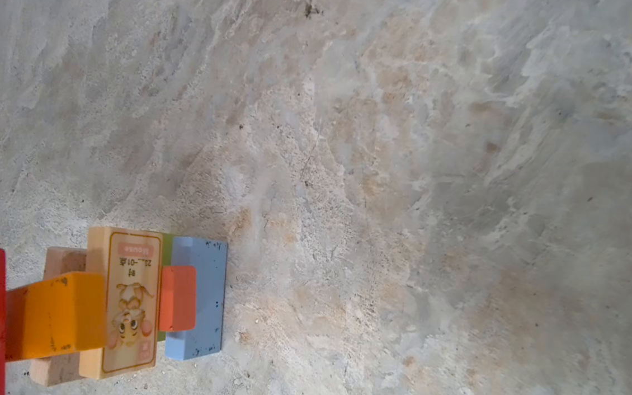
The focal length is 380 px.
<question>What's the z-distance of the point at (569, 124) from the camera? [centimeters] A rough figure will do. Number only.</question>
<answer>15</answer>
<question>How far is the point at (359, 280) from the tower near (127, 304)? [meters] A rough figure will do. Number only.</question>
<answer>0.11</answer>
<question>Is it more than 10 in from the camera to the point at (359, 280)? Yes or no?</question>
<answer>no</answer>
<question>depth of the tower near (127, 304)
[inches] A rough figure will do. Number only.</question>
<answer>6</answer>
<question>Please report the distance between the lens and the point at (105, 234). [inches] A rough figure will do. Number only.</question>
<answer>6</answer>
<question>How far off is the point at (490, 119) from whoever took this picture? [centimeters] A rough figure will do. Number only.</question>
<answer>17</answer>
